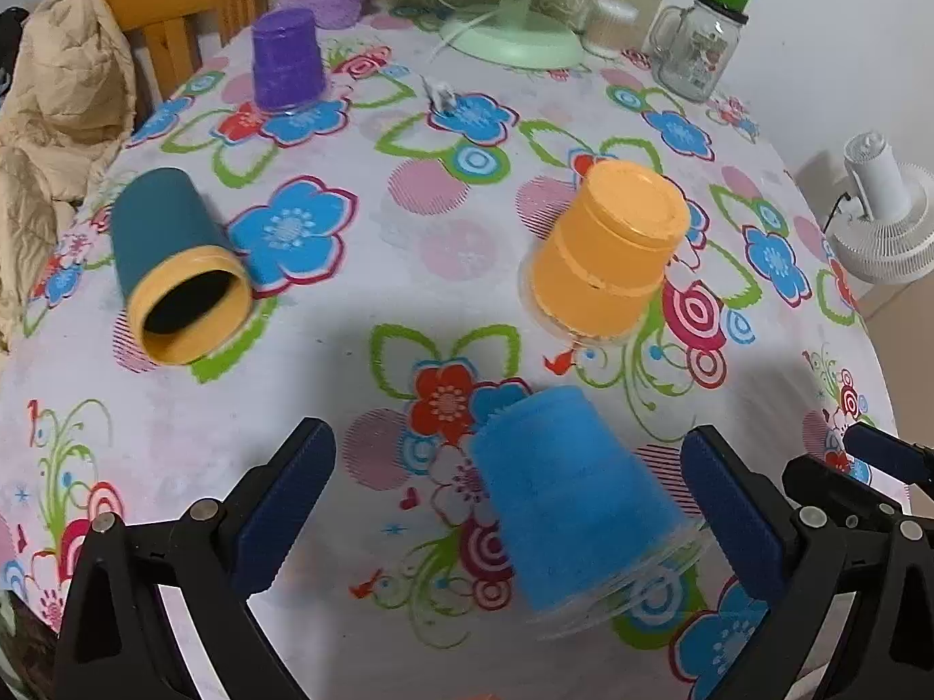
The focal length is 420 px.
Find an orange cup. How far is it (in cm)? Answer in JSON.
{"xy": [602, 250], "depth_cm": 17.7}
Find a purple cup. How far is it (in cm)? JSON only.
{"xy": [287, 60], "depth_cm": 25.1}
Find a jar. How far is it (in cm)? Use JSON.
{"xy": [701, 40], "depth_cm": 38.2}
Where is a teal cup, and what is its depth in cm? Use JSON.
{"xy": [172, 263], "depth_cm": 13.6}
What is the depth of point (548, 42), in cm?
40.3
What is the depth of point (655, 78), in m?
0.46
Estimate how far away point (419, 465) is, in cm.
17.2
